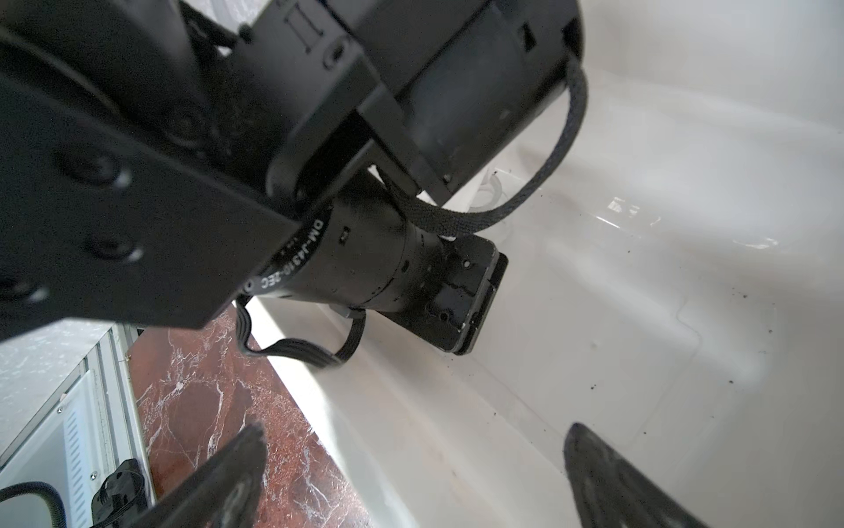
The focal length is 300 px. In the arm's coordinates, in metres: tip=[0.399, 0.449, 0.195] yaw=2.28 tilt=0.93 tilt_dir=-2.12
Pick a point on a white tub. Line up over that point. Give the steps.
White tub: pixel (663, 328)
Going straight down, the gripper lands at: (488, 413)
Gap right in the image ≈ 0.134 m
Gap up in the image ≈ 0.055 m
Image right, in the arm's axes = (cos(yaw), sin(yaw)) = (cos(2.28), sin(2.28)) = (-0.651, 0.759)
Image up, in the arm's axes = (-sin(yaw), cos(yaw)) = (-0.759, -0.651)
Move = gap right * image right + gap up * image up = 0.134 * (-0.651, 0.759) + 0.055 * (-0.759, -0.651) = (-0.129, 0.066) m
New position = tip + move = (0.399, 0.449) + (-0.129, 0.066) = (0.270, 0.515) m
Length of the move = sqrt((-0.129)^2 + 0.066^2) = 0.145 m
Lined up to begin with (within 0.02 m)? 0.145 >= 0.02, so no
